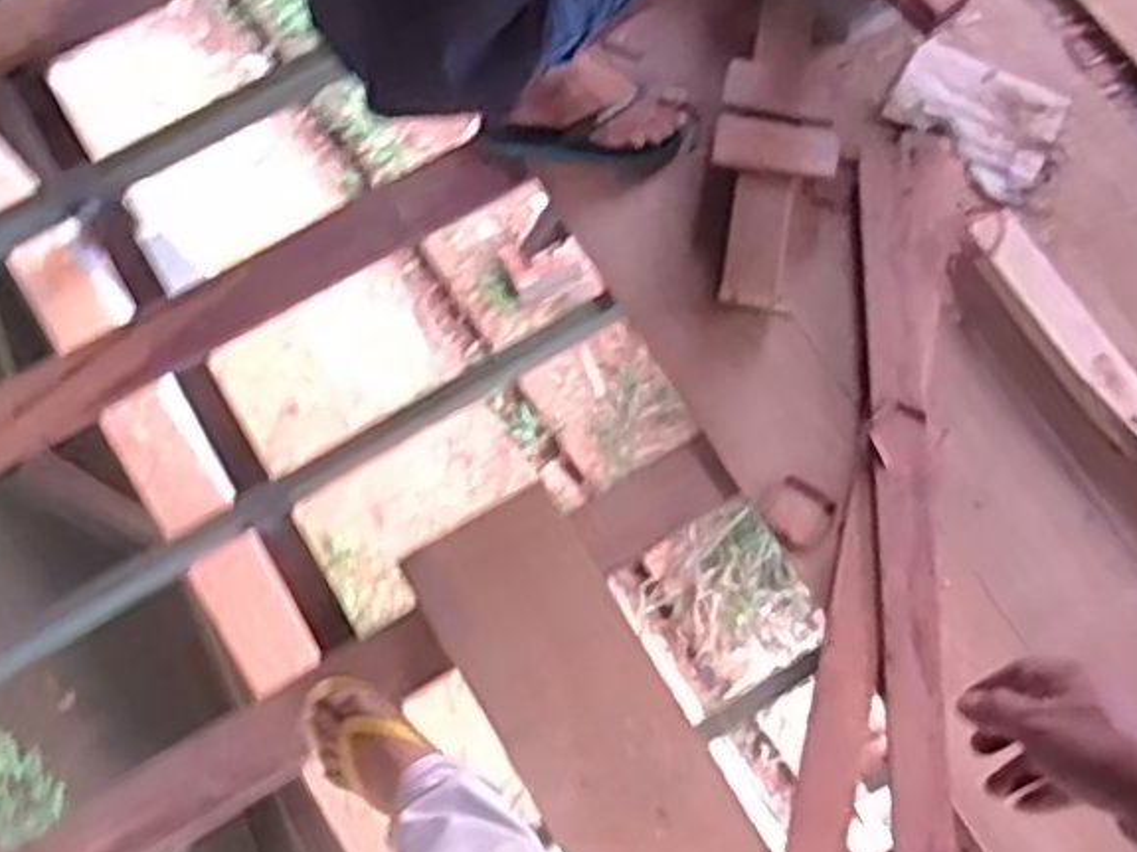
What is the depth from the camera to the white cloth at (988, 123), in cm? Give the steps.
Edge pixels: (892, 84), (1052, 164)
True size across the view ≈ 22.8 cm
Apparent size = √((1052 - 892)² + (164 - 84)²) = 179 px
Focal length ≈ 1190 px
Depth = focal length · true size / apparent size = 1190 · 22.8 / 179 = 151.6 cm
